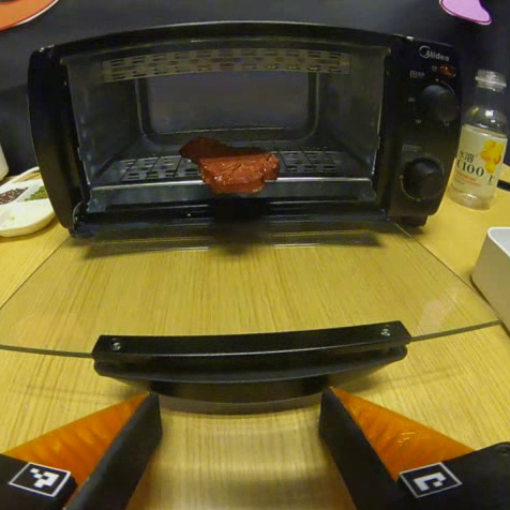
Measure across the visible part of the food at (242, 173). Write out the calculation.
Actual size ~ 6.4 cm
Endpoints: (195, 164), (273, 180)
Apparent size = sqrt((273 - 195)**2 + (180 - 164)**2) = 80 px
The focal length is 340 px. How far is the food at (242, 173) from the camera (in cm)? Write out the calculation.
Depth = focal length * actual size / apparent size = 340 * 6.4 / 80 = 27.2 cm
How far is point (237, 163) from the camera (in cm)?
26.4
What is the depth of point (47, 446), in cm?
8.6
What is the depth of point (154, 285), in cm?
24.0
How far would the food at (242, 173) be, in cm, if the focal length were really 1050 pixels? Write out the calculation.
Depth = focal length * actual size / apparent size = 1050 * 6.4 / 80 = 84.0 cm
